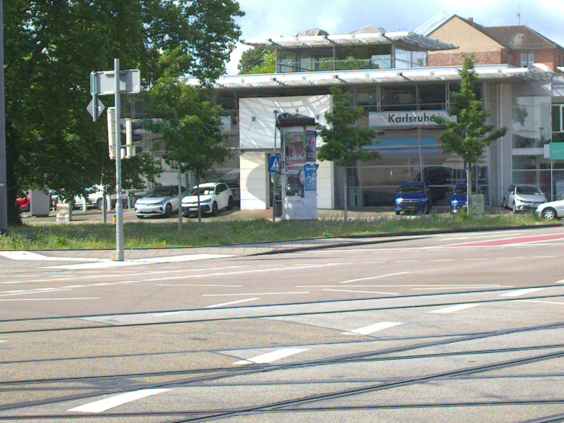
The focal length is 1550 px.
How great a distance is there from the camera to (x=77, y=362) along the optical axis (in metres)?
13.8

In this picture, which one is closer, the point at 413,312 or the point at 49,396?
the point at 49,396

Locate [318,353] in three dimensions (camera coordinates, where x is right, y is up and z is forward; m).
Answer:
(0.34, -1.30, 14.30)

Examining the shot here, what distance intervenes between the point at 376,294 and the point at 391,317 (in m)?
4.16

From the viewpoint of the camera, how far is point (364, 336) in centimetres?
1587

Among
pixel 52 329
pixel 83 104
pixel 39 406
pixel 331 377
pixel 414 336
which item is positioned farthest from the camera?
pixel 83 104

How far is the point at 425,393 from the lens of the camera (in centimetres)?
1144

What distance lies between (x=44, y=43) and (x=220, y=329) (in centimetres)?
4143

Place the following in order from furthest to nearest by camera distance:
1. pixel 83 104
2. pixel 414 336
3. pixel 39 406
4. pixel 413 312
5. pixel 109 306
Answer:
pixel 83 104 → pixel 109 306 → pixel 413 312 → pixel 414 336 → pixel 39 406

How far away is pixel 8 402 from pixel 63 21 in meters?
46.3

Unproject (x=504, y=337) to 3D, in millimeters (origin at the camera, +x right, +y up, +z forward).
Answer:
(2215, -1246, 15442)

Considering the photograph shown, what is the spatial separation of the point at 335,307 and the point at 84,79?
37805 millimetres

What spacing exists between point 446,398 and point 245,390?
154 cm

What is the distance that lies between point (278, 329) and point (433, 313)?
109 inches

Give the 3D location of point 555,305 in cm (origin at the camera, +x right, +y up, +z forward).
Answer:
(345, -118, 1960)

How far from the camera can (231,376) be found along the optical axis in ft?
41.5

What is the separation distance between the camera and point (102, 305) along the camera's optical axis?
67.3 ft

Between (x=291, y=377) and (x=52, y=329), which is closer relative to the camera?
(x=291, y=377)

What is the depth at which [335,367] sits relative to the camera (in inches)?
516

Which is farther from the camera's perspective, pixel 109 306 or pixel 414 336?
pixel 109 306

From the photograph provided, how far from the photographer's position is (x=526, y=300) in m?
20.6

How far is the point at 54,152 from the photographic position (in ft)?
214

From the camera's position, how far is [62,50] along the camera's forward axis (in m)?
57.2
